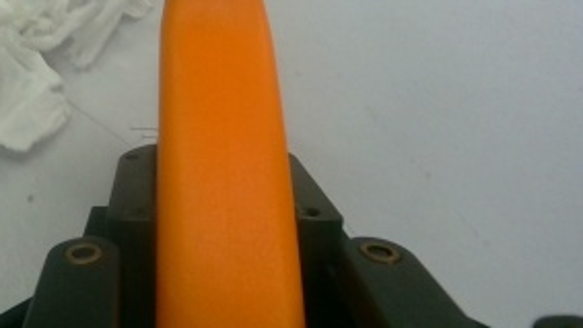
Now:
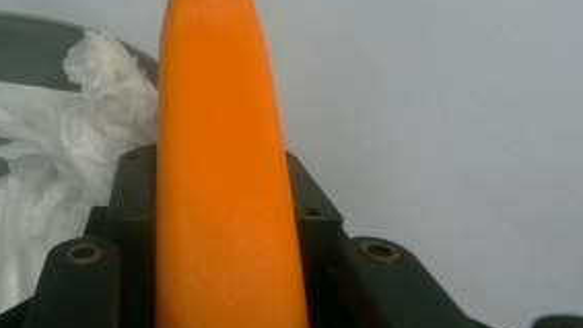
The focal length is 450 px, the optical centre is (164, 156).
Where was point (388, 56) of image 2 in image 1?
out of view
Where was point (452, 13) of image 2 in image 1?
out of view
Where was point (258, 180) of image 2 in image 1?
moved
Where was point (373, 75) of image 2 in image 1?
out of view
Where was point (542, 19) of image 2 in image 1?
out of view
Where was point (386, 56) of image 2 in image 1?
out of view
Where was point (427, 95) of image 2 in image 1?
out of view
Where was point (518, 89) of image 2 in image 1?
out of view
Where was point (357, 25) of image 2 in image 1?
out of view
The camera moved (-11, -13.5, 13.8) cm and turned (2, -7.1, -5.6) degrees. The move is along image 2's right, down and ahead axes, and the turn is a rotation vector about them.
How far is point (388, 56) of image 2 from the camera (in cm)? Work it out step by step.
Same point in image 1: out of view, so can't triangulate
Estimated depth ≈ 17.8 cm
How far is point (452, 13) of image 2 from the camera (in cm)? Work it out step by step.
Same point in image 1: out of view, so can't triangulate
Estimated depth ≈ 18.6 cm
